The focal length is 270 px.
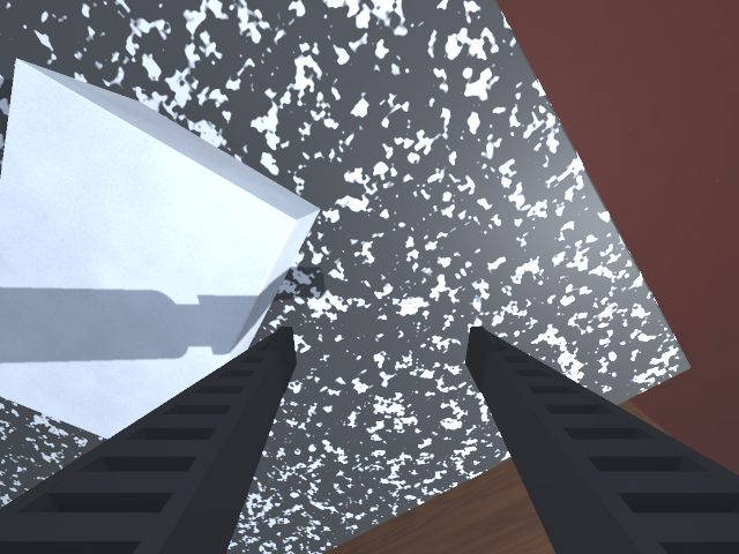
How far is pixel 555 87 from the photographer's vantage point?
869 millimetres

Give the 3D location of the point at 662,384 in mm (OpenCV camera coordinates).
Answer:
(1334, 492, 1233)

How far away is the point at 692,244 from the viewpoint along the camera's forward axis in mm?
1024

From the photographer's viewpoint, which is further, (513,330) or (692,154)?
(692,154)

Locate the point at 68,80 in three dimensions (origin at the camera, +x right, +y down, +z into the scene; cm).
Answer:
(-11.1, -7.2, 9.9)

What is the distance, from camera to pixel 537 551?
0.348m

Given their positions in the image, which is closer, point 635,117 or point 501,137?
point 501,137

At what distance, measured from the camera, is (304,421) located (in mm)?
202

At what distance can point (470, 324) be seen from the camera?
0.568 ft

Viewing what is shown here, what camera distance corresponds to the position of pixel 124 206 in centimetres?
10.3

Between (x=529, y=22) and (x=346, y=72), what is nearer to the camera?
(x=346, y=72)

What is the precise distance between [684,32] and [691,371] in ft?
4.308

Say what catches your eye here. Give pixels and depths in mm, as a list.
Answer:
- box [127, 253]: 109 mm

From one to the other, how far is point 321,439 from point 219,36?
0.252 m

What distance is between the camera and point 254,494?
22.9 centimetres

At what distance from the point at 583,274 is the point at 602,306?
0.088 feet

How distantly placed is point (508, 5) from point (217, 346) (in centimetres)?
118.5

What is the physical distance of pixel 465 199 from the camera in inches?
5.83
